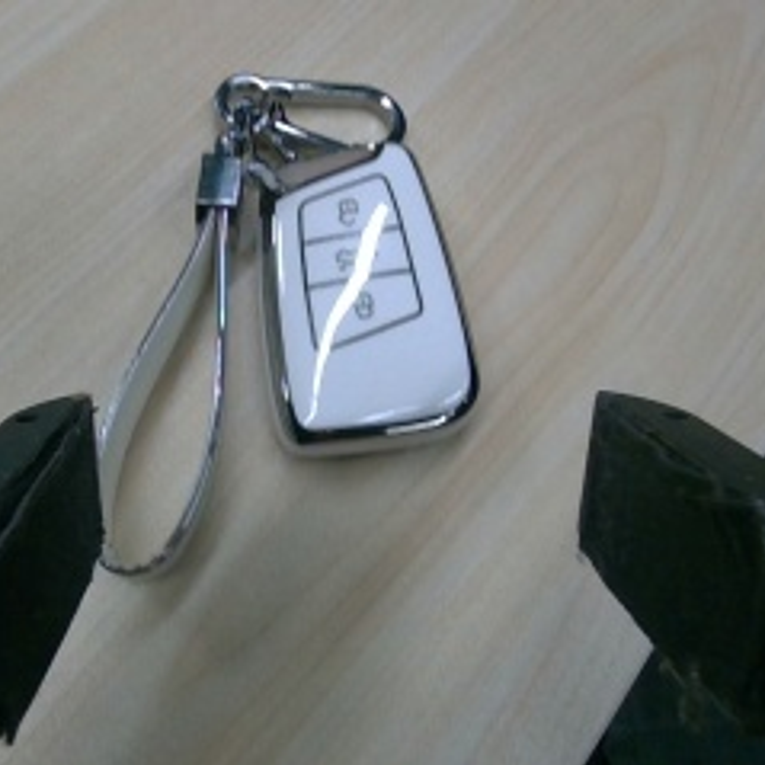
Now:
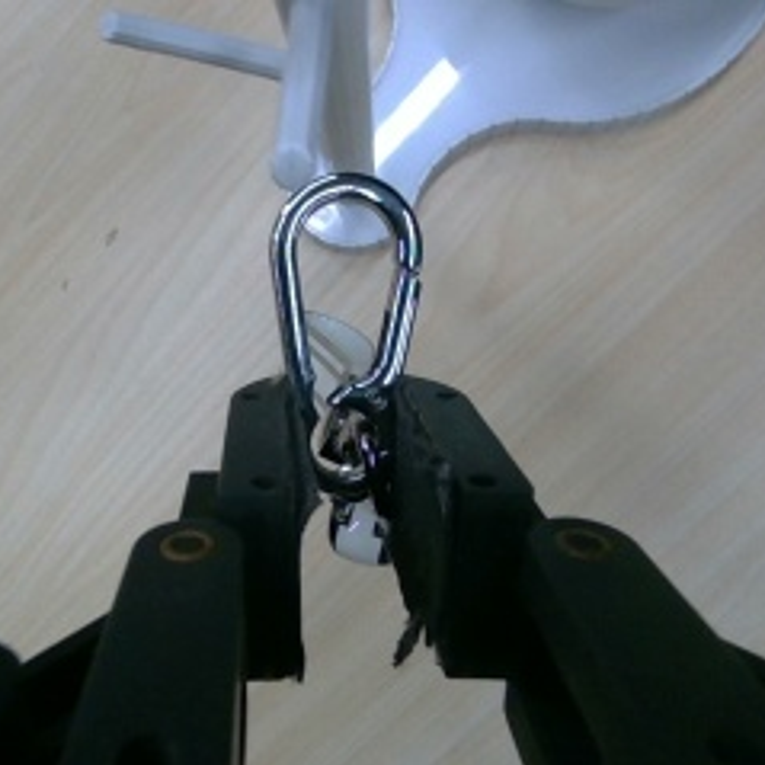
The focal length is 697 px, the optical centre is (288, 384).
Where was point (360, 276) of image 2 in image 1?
out of view
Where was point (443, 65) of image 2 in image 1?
out of view
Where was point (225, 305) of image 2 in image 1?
out of view
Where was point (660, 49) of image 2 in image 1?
out of view
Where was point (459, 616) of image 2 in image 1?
on the gripper
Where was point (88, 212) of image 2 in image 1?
out of view
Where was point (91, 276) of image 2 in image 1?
out of view
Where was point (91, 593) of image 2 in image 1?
out of view
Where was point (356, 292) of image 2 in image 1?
out of view
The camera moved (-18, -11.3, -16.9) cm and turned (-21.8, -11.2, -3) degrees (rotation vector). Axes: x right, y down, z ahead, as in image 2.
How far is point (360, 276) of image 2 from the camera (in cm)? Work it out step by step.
In image 1: out of view, so can't triangulate
Depth by eye ~ 32.2 cm
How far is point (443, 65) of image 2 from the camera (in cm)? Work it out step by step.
In image 1: out of view, so can't triangulate
Depth by eye ~ 30.6 cm
